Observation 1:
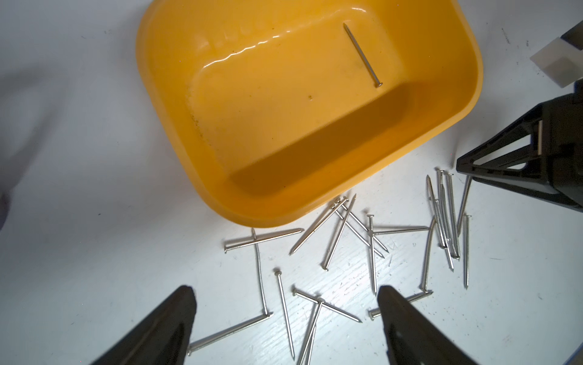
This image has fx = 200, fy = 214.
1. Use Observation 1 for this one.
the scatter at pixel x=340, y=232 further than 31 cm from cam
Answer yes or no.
no
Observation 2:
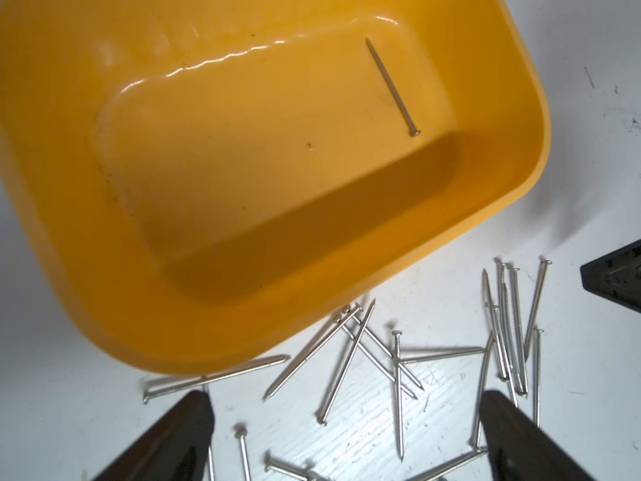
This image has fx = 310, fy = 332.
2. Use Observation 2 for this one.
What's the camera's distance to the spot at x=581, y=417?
The spot at x=581, y=417 is at a depth of 22.2 cm.
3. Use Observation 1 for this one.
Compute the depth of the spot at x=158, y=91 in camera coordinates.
The spot at x=158, y=91 has a depth from the camera of 12.7 cm.
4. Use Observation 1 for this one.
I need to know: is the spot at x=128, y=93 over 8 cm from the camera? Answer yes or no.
yes
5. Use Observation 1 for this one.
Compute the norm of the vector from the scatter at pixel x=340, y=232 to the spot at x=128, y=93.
The spot at x=128, y=93 lies at a distance from the scatter at pixel x=340, y=232 of about 22.9 cm.
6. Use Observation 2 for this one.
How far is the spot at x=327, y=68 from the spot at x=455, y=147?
The Euclidean distance from the spot at x=327, y=68 to the spot at x=455, y=147 measures 10.4 cm.
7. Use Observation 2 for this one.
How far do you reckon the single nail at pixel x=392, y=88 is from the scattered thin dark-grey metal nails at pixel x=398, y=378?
Measured in 3D, the distance from the single nail at pixel x=392, y=88 to the scattered thin dark-grey metal nails at pixel x=398, y=378 is 18.5 cm.
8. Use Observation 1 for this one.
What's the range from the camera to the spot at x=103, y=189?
From the lens, the spot at x=103, y=189 is about 17.4 cm away.
